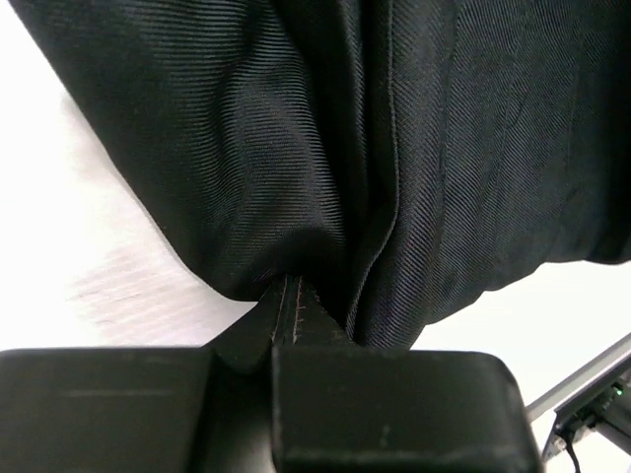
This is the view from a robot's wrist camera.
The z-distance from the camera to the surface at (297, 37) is 11cm.
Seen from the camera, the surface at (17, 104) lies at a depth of 9cm.
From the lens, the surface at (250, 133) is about 11cm away.
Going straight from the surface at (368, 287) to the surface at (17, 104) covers 11cm.
